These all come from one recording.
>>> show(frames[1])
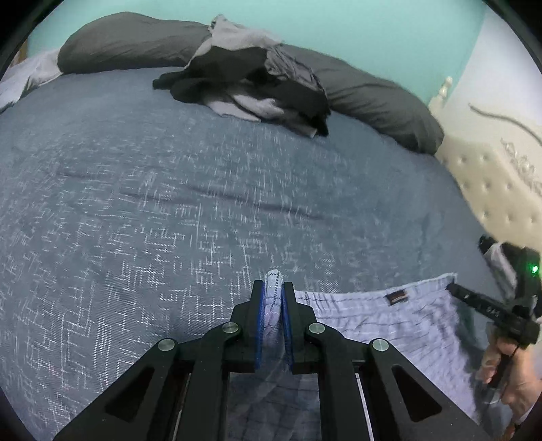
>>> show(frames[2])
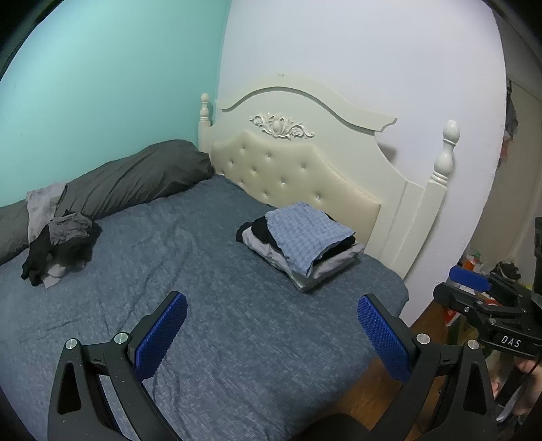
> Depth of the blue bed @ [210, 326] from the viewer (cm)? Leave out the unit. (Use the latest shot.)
49.2
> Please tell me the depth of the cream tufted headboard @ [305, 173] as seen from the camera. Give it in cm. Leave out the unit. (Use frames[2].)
83.2
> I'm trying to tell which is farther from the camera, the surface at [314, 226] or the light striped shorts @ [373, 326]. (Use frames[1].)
surface at [314, 226]
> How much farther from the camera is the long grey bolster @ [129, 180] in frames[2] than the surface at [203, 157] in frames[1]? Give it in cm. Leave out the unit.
65.6
